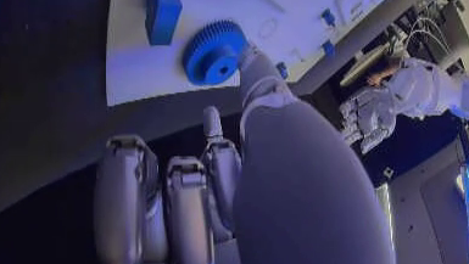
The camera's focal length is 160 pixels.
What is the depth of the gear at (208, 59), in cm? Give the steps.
Real span ≈ 5.7 cm
Edge pixels: (188, 80), (240, 28)
Span in pixels = √((240 - 188)² + (80 - 28)²) = 74 px
Distance = focal length × real span / span in pixels = 160 × 5.7 / 74 = 12.3 cm
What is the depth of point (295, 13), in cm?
16.3
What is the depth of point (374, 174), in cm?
216.8
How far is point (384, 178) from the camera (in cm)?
211.5
